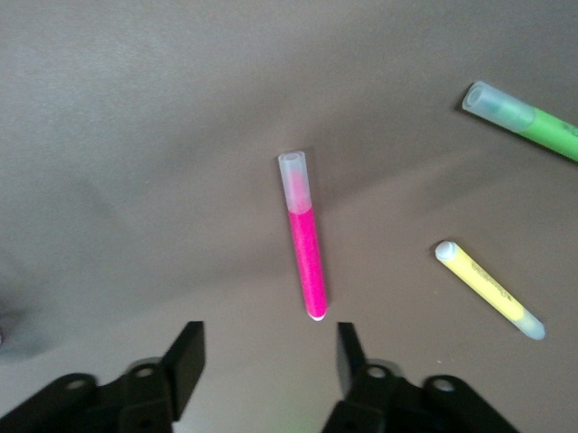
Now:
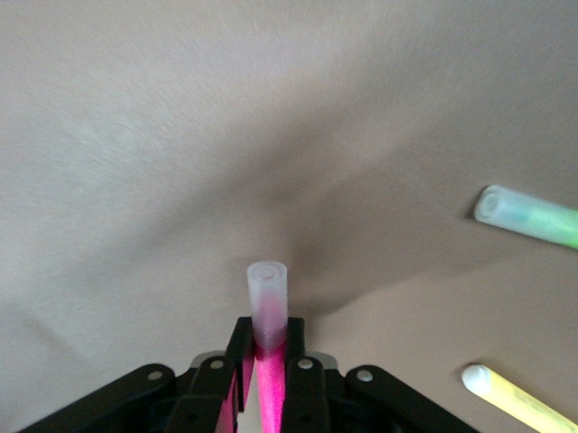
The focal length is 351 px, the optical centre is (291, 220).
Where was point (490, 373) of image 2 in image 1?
[457, 248]
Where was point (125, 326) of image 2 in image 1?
[163, 195]
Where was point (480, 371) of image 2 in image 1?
[450, 245]
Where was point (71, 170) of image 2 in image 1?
[140, 38]
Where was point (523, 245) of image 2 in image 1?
[493, 137]
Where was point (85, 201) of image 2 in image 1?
[147, 70]
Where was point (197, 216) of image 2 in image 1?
[243, 91]
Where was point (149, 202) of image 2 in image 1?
[204, 75]
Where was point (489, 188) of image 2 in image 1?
[476, 83]
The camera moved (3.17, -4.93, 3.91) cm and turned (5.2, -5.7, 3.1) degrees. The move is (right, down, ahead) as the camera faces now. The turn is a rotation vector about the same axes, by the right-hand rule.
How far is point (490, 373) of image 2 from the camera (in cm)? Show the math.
Same point in image 1: (457, 248)
Lens distortion: small
With the camera's turn undone = (457, 248) rotated by (-5.2, 5.7, -3.1) degrees = (506, 272)
Parallax in y = 272 − 373 = -101 px
Pixels from centre = 272 − 220 = 52 px
Depth = (focal length × move down − pixels from centre × move ahead) ÷ parallax = (351 × (-4.93) − 52 × 3.91) ÷ (-101) = (-1730.43 − 203.32) ÷ (-101) = -1933.75 ÷ (-101) = 19.1 cm
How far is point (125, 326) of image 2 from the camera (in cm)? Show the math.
Same point in image 1: (163, 195)
Lens distortion: small
With the camera's turn undone = (163, 195) rotated by (-5.2, 5.7, -3.1) degrees = (201, 233)
Parallax in y = 233 − 326 = -93 px
Pixels from centre = 233 − 220 = 13 px
Depth = (focal length × move down − pixels from centre × move ahead) ÷ parallax = (351 × (-4.93) − 13 × 3.91) ÷ (-93) = (-1730.43 − 50.83) ÷ (-93) = -1781.26 ÷ (-93) = 19.2 cm
